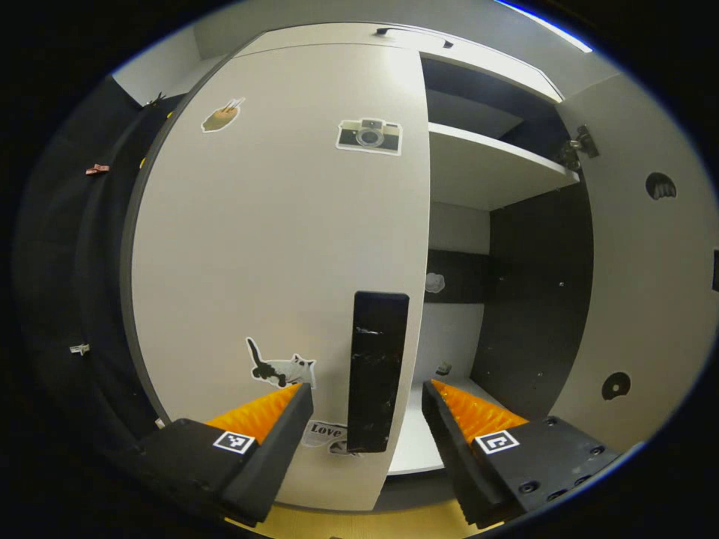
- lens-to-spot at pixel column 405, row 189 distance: 0.169 metres
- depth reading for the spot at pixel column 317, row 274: 0.165 metres
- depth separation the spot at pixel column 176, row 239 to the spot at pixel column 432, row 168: 0.153 metres
